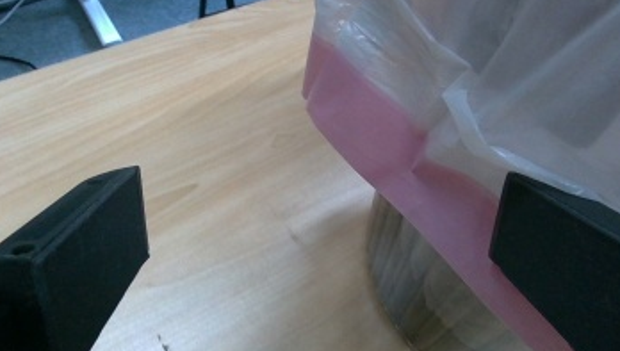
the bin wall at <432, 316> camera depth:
216 millimetres
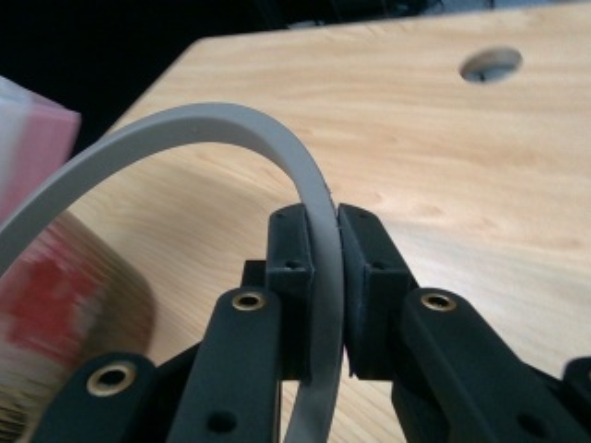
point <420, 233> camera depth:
292 millimetres
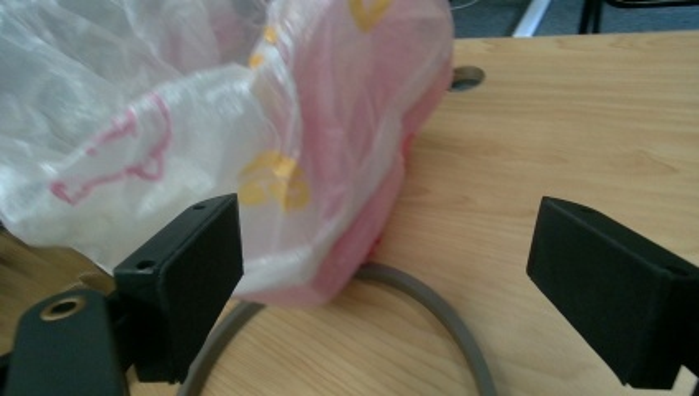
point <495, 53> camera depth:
414 millimetres
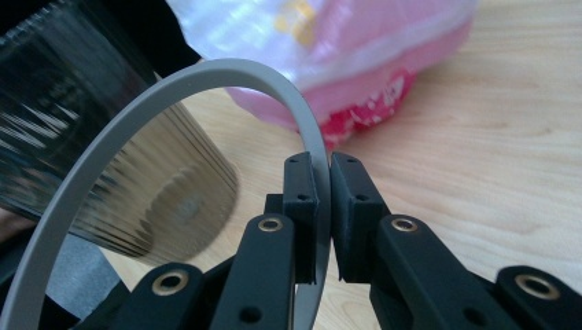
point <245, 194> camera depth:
386 millimetres
